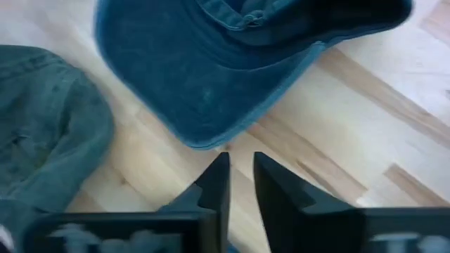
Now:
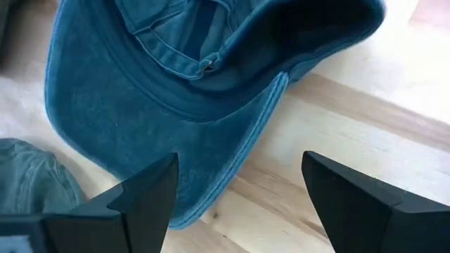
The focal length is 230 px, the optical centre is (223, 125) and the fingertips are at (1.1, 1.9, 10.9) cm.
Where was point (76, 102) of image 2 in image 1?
[122, 29]
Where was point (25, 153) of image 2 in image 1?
[58, 66]
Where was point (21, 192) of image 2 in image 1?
[54, 101]
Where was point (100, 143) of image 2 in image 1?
[136, 70]
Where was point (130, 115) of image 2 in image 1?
[168, 50]
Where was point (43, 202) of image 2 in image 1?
[69, 112]
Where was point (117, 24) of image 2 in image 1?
out of view
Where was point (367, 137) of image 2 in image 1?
[363, 108]
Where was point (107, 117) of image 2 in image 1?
[147, 48]
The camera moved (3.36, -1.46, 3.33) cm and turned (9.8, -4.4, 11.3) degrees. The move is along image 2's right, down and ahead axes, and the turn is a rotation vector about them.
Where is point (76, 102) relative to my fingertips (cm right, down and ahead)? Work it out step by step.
In image 1: (122, 29)
Lens distortion: small
With the camera's turn undone = (122, 29) rotated by (-9.8, 4.4, -11.3) degrees = (135, 92)
Shift in x = 135 − 76 = 59 px
Pixels from centre = 135 − 223 = -88 px
Depth = (focal length × move right − pixels from centre × move ahead) ÷ shift = (230 × 3.36 − (-88) × 3.33) ÷ 59 = (772.8 − (-293.04)) ÷ 59 = 1065.84 ÷ 59 = 18.1 cm
Right of the camera ≈ -11.7 cm
Down from the camera ≈ -1.9 cm
Offset = (right, down, depth) − fingertips = (-11.7, -1.9, 18.1) − (1.1, 1.9, 10.9) = (-12.8, -3.8, 7.2) cm
Between the fingers? no
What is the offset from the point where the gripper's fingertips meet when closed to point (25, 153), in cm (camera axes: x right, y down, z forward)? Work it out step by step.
In image 1: (58, 66)
Lens distortion: small
With the camera's turn undone = (58, 66) rotated by (-9.8, 4.4, -11.3) degrees = (82, 137)
Shift in x = 82 − 25 = 57 px
Pixels from centre = 82 − 223 = -141 px
Depth = (focal length × move right − pixels from centre × move ahead) ÷ shift = (230 × 3.36 − (-141) × 3.33) ÷ 57 = (772.8 − (-469.53)) ÷ 57 = 1242.33 ÷ 57 = 21.8 cm
Right of the camera ≈ -19.1 cm
Down from the camera ≈ 2.7 cm
Offset = (right, down, depth) − fingertips = (-19.1, 2.7, 21.8) − (1.1, 1.9, 10.9) = (-20.2, 0.8, 10.9) cm
Between the fingers? no
